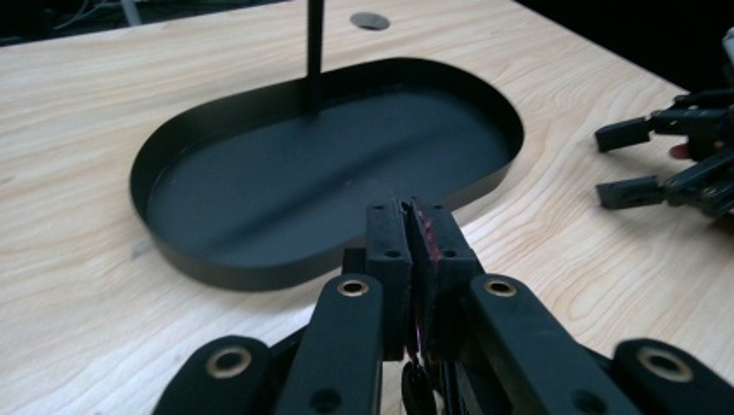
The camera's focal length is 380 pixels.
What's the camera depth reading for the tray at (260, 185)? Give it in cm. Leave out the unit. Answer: 26.6
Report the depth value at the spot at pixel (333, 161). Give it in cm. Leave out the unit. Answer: 29.1
